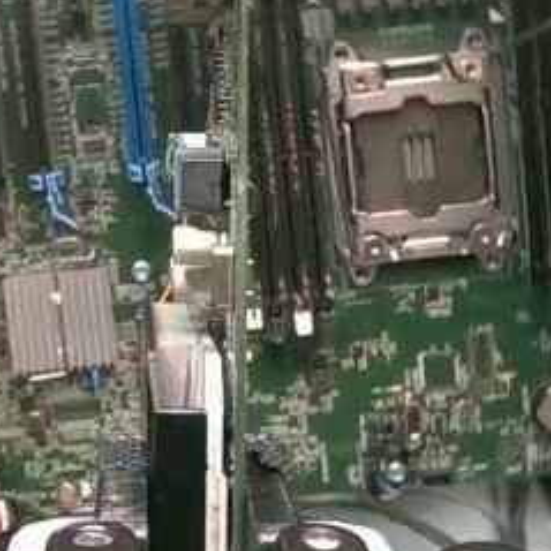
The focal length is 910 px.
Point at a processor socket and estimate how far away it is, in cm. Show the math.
Location: (418, 123)
Edge pixels: (411, 59), (429, 256)
Size in the image = √((429 − 411)² + (256 − 59)²) = 198 px
True size ≈ 8.3 cm
Depth = focal length × true size / size in the image = 910 × 8.3 / 198 = 38.1 cm
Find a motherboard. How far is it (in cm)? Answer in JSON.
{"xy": [443, 326], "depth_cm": 38.9}
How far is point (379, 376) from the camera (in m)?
0.390
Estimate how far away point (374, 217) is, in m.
0.380
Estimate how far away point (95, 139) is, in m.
0.384
